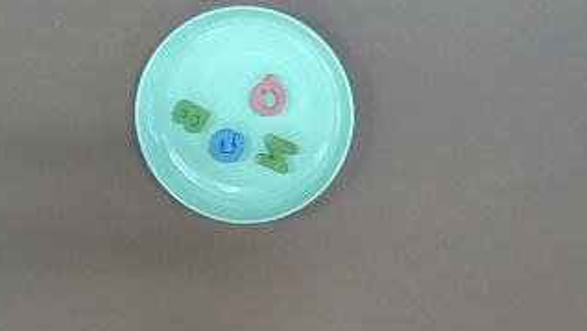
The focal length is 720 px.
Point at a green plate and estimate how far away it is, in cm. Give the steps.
Pixel: (246, 108)
Edge pixels: (167, 37), (321, 191)
Apparent size = sqrt((321 - 167)**2 + (191 - 37)**2) = 218 px
Physical size ~ 19.8 cm
Distance from the camera = focal length * physical size / apparent size = 720 * 19.8 / 218 = 65.4 cm
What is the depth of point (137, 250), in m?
0.698
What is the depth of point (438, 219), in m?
0.684
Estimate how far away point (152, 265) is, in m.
0.701
